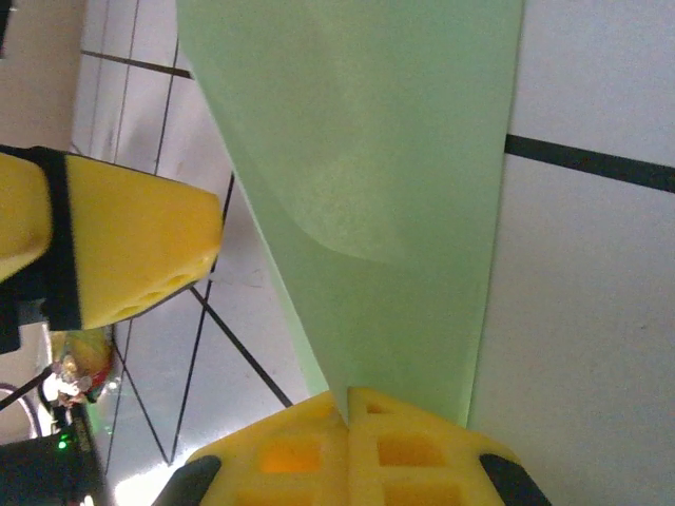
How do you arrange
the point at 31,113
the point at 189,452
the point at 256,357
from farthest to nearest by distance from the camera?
the point at 31,113 > the point at 189,452 > the point at 256,357

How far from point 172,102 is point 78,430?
31.2 centimetres

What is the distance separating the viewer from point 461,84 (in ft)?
0.312

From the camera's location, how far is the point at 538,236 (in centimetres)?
8.4

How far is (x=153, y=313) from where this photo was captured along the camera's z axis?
252 mm

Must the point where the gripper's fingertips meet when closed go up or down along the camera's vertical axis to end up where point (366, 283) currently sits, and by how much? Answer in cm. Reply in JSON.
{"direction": "up", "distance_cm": 2.8}

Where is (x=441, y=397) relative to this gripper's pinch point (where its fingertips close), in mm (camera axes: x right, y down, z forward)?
(22, -2, 4)

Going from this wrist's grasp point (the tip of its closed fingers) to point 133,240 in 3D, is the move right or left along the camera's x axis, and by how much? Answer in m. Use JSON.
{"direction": "left", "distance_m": 0.065}

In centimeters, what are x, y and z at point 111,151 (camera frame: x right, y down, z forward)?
(-18.6, -8.7, 34.0)

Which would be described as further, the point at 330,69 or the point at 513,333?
the point at 330,69

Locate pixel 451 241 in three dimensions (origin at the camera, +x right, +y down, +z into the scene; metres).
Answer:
(0.027, -0.004, 0.096)

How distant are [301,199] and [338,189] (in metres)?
0.011

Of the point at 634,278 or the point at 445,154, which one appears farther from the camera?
the point at 445,154

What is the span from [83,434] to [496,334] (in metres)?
0.410

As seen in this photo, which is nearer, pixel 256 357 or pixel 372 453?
pixel 372 453

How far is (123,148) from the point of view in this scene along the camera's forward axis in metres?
0.314

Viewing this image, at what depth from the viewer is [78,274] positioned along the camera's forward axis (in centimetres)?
13.4

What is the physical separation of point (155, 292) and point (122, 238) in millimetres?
23

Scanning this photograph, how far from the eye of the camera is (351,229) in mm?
110

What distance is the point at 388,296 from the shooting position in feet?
0.338

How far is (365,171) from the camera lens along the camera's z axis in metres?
0.111

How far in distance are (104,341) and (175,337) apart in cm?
12.0

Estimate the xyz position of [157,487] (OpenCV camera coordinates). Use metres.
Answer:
(-0.104, 0.133, 0.238)

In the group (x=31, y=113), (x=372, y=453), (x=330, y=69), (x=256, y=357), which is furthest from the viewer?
(x=31, y=113)

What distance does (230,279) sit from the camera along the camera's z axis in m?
0.180

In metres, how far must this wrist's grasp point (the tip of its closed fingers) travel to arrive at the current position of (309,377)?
0.046

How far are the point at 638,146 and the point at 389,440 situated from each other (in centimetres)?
6.6
